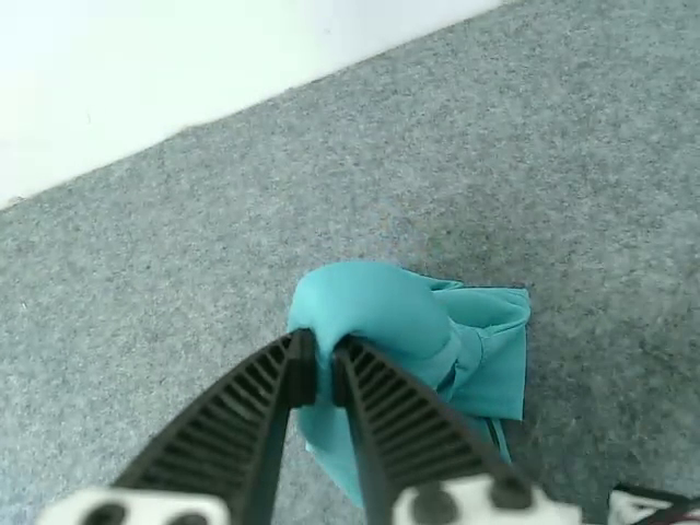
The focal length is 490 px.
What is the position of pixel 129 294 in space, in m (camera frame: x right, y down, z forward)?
(-0.186, 0.027, 0.420)

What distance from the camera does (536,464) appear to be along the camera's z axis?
312 millimetres

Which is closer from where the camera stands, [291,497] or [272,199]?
[291,497]

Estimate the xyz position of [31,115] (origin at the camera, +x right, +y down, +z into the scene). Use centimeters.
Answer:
(-26.4, -12.3, 41.0)

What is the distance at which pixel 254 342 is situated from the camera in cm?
38.0

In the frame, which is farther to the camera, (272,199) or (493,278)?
(272,199)

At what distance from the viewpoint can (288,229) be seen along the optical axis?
41.1cm

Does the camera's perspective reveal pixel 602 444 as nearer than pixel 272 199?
Yes

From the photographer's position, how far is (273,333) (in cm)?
38.0

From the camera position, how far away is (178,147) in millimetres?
468

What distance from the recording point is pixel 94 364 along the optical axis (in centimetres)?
40.3

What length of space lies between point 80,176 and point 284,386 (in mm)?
455

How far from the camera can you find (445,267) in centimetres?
37.2

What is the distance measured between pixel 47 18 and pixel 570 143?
0.395m

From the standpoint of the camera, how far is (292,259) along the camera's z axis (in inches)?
15.75

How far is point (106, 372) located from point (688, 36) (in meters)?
0.546

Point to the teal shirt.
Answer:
(383,324)

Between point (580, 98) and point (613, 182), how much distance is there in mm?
79
